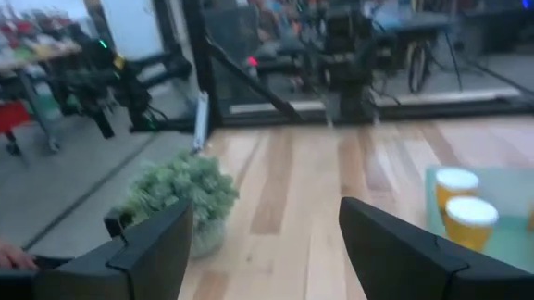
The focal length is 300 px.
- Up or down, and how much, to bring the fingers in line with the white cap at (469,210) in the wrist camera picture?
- 11.7 cm down
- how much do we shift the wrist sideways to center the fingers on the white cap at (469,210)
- 24.8 cm right
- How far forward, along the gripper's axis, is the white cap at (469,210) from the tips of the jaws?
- about 19.4 cm
